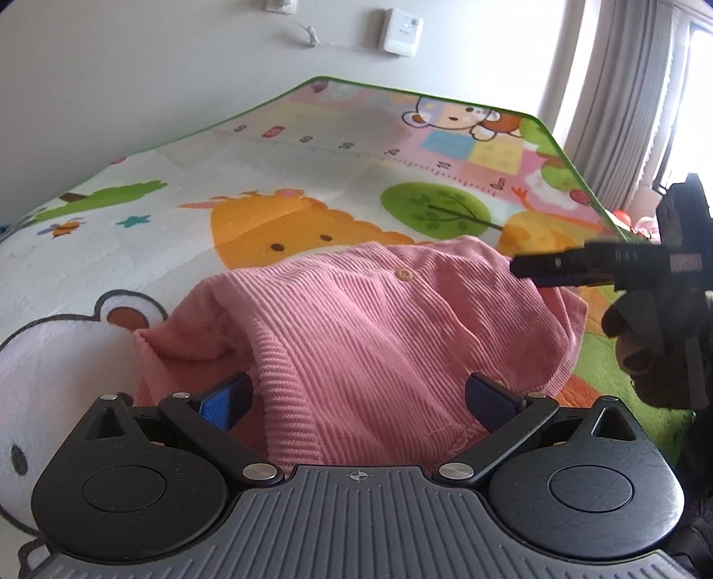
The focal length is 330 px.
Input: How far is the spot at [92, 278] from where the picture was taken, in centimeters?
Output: 22.2
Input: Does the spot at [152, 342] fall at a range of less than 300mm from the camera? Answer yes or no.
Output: Yes
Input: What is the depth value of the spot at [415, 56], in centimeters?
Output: 90.4
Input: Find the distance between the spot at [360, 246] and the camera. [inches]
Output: 10.9
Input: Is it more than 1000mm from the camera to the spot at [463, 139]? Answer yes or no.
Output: No
